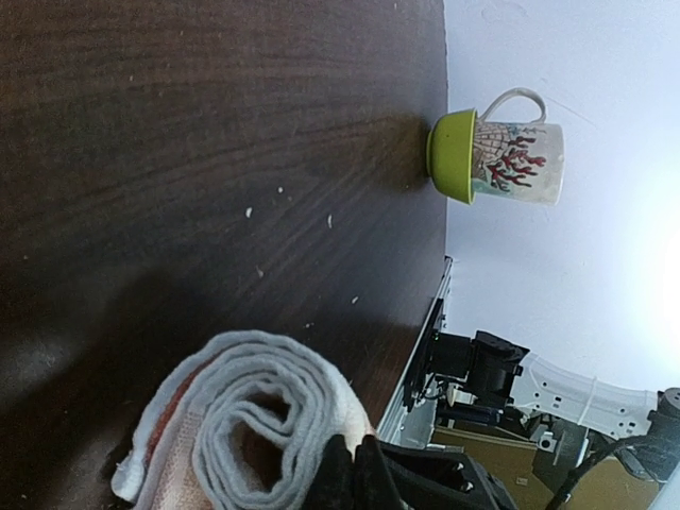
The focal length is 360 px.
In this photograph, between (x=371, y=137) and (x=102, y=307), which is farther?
(x=371, y=137)

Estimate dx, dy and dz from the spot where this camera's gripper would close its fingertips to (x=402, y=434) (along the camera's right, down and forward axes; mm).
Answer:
(75, 187, 377)

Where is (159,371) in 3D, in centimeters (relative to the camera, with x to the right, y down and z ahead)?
(-5.8, 3.2, 9.6)

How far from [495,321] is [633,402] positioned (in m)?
0.385

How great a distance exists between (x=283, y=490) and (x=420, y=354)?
1.348 feet

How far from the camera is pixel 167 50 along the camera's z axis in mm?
79

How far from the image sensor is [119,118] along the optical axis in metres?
0.072

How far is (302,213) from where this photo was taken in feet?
0.529

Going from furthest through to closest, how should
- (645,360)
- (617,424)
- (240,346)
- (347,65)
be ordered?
(645,360) > (617,424) > (347,65) > (240,346)

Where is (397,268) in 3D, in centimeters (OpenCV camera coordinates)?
(4.5, 0.2, 32.7)

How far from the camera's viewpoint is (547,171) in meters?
0.313

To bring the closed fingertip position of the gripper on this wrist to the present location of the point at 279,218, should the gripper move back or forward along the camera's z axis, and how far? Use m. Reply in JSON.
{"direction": "forward", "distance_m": 0.053}

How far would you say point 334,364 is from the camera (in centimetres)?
22.1

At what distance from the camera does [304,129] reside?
153mm

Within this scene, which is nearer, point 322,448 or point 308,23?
point 322,448

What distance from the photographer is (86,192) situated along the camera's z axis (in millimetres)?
68

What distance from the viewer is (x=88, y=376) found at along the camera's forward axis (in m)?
0.073

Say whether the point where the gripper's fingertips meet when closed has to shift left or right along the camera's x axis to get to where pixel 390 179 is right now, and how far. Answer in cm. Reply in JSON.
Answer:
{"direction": "right", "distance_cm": 3.1}

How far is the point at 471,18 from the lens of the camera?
0.454 m

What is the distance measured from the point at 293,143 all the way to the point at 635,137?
58.5 cm

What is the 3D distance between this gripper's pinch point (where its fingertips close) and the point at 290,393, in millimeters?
25

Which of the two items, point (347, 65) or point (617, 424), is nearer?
point (347, 65)

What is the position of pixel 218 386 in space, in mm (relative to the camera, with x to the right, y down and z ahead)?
(-38, 35, 96)

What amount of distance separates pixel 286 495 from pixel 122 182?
90 mm

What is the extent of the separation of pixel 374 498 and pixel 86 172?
0.097 metres

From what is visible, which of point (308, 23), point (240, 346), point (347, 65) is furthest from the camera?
point (347, 65)

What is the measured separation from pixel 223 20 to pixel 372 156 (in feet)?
0.485
